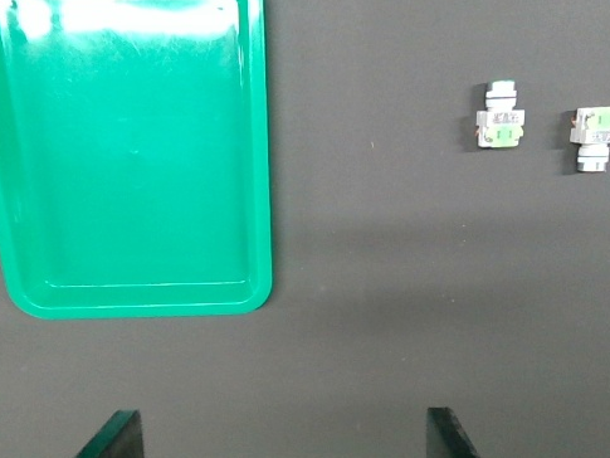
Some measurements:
(1) Give the depth of the dark worktop at pixel (389, 315) relative to the camera. Tell me briefly.
Solution: Roughly 542 mm from the viewpoint.
(2) Work out how far the green tray at pixel (113, 139) is from the camera's viewpoint. Tell me briefly.
Solution: Around 484 mm.
(3) Quick one: depth of the surface at (147, 429)? Answer in a sentence.
Solution: The depth is 568 mm.
(4) Depth estimate for the surface at (379, 44), please. Answer in a sentence.
Solution: The depth is 473 mm.
(5) How far off is the surface at (447, 388) from whoever took this picture? Tell me briefly.
Solution: Estimated at 569 mm.
(6) how far away is the surface at (8, 200) from the camera in this shot
Tell me briefly.
Solution: 472 mm or so.
(7) Is distance camera to the surface at (71, 252) smaller than 220 mm? Write 1 for yes and 0 for no.
Solution: 0
